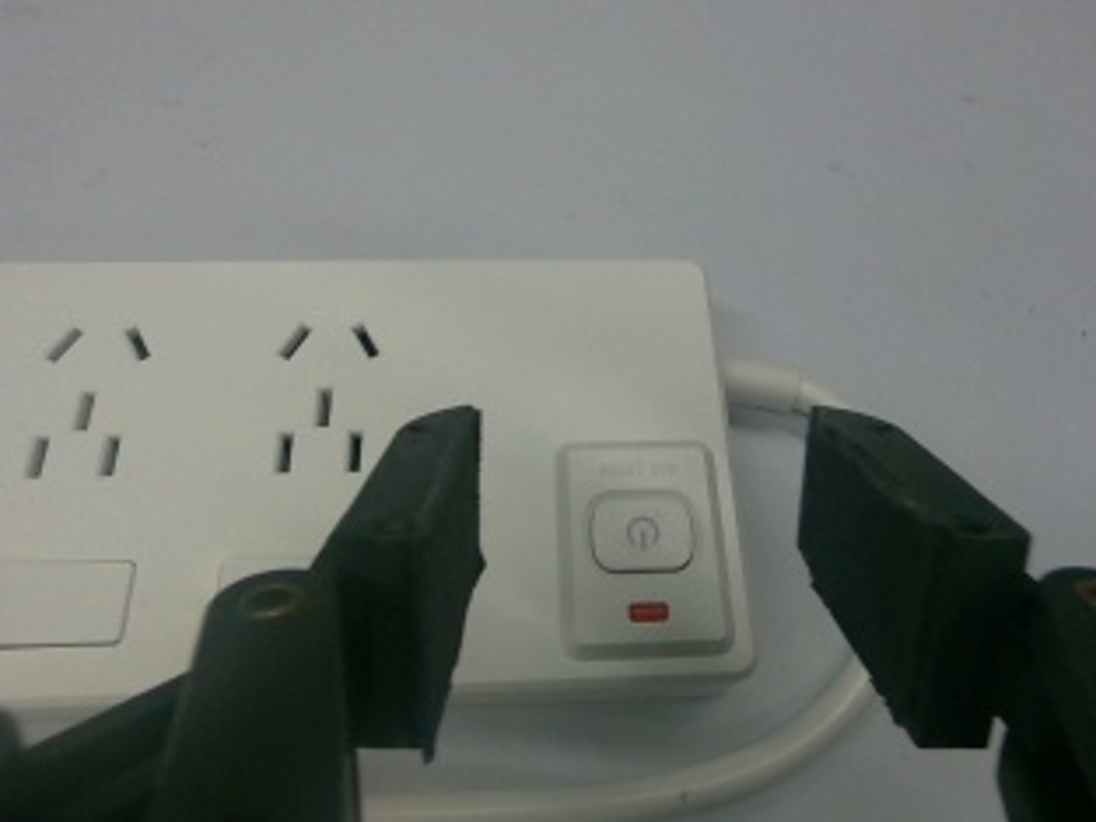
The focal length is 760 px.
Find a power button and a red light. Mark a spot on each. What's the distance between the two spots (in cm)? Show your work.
Power button: pixel (639, 526), depth ~ 13.7 cm
Red light: pixel (646, 613), depth ~ 13.1 cm
Difference across the image ~ 1.4 cm
Depth difference = 13.7 - 13.1 = 0.6 cm
Distance = sqrt(difference across the image**2 + depth difference**2) = sqrt(1.4**2 + 0.6**2) = 1.5 cm
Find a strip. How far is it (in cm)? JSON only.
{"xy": [267, 435], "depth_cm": 14.2}
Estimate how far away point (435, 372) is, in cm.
15.0
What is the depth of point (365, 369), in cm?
14.9
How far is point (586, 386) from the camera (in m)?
0.151
